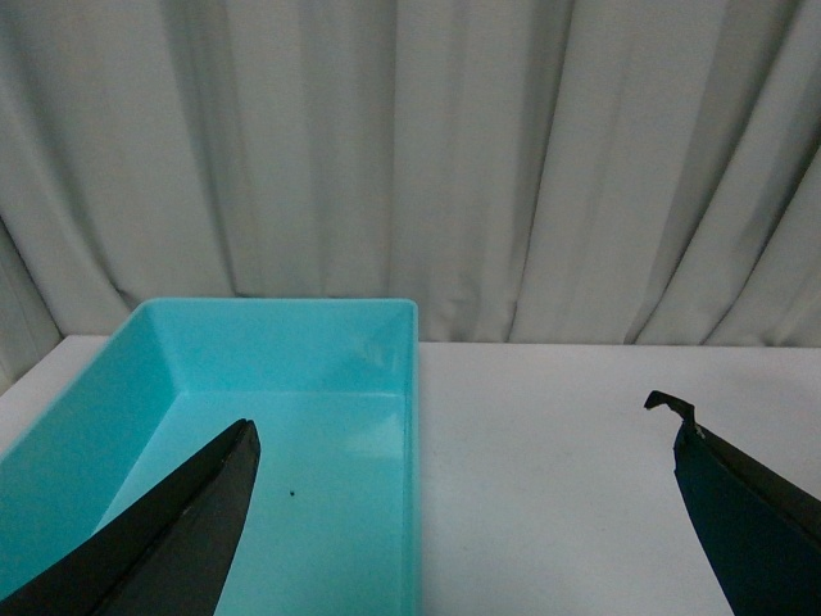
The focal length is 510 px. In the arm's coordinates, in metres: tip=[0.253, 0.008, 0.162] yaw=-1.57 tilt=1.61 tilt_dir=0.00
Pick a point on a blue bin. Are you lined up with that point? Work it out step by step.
Blue bin: at (386, 335)
Going straight down, the gripper lands: below the picture
Gap right in the picture ≈ -0.024 m
Gap up in the picture ≈ 0.325 m
Picture right, in the arm's axes = (cos(yaw), sin(yaw)) = (cos(-1.57), sin(-1.57)) = (0.001, -1.000)
Picture up, in the arm's axes = (-sin(yaw), cos(yaw)) = (1.000, 0.001)
Move = gap right × picture right + gap up × picture up = -0.024 × (0.001, -1.000) + 0.325 × (1.000, 0.001) = (0.325, 0.024) m
New position = tip + move = (0.253, 0.008) + (0.325, 0.024) = (0.578, 0.032) m
Length of the move = √(0.325² + 0.024²) = 0.326 m
Lined up (within 0.02 m)? 0.326 ≥ 0.02, so no
